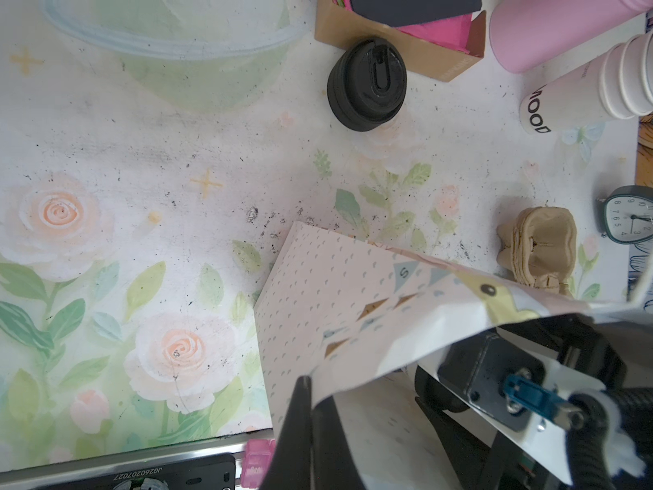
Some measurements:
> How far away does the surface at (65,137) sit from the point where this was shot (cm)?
25.0 cm
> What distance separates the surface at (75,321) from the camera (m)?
0.260 m
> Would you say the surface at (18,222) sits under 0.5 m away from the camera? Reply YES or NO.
YES
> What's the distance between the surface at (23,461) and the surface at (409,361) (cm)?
39.0 cm
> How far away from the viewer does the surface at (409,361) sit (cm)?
8.5 cm
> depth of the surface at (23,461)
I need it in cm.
25.2 cm
